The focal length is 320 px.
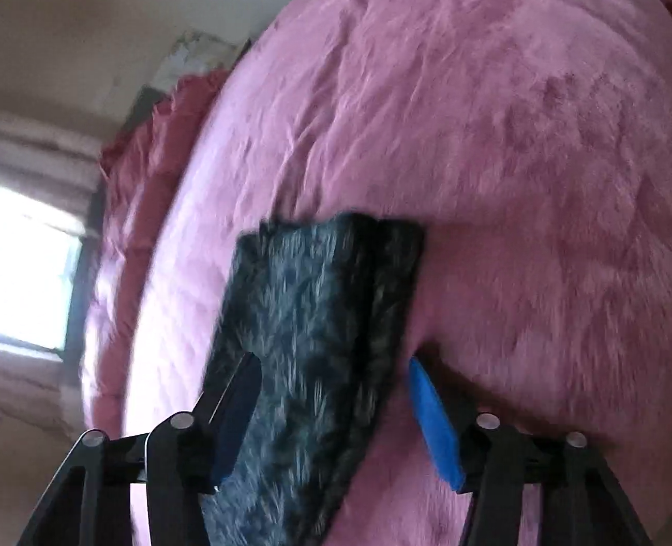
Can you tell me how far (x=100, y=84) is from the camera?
138.0cm

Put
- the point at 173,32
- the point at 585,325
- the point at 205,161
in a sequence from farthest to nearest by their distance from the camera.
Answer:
the point at 173,32
the point at 205,161
the point at 585,325

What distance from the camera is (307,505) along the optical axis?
0.111m

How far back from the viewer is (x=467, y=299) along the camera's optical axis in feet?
0.331

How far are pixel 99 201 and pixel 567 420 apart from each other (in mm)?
2042

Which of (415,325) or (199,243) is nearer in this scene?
(415,325)

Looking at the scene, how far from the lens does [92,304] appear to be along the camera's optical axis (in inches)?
46.39

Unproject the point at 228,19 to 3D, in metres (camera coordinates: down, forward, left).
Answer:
(-1.589, 1.444, 0.661)

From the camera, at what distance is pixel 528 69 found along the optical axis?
0.095 meters

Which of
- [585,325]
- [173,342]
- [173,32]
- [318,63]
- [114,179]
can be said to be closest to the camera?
[585,325]

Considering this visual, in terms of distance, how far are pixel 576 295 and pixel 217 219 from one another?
1.165 ft

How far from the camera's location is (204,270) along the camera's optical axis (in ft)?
1.106

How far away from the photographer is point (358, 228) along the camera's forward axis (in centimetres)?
12.6

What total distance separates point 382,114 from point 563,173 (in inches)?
4.44

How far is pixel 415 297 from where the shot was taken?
11.8 centimetres

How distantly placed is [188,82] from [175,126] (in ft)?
0.661

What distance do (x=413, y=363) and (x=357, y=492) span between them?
0.206 ft

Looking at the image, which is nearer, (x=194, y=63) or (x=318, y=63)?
(x=318, y=63)

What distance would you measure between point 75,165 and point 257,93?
1.748 metres

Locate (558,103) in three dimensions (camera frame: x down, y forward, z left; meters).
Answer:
(-0.063, 0.083, -0.081)

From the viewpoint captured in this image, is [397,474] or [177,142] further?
[177,142]

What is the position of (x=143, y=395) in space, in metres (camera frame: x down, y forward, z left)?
(0.242, 0.521, 0.384)

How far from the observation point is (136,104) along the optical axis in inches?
58.43
